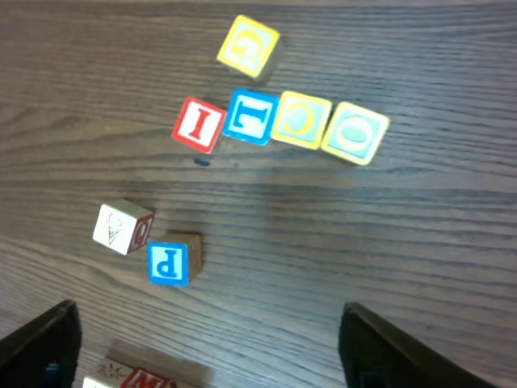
Q: How much up or down, in gripper terms, separates the jaws' aim from the O-faced cube at x=358, y=125? Give it in inches. Return JSON. Count up as positive.
A: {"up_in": 1}
Q: Sideways move to line up with the O-faced cube at x=358, y=125, please. Give it in inches. Return JSON. Count right as positive.
A: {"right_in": 3}
Q: Tell me how much farther the gripper must advance to line up with the O-faced cube at x=358, y=125. Give it in inches. Return JSON.
A: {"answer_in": 5}
Q: At what distance from the camera does the white-and-red printed wooden cube at x=203, y=116 appear? Give it in inches. Return JSON.
A: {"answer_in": 9}
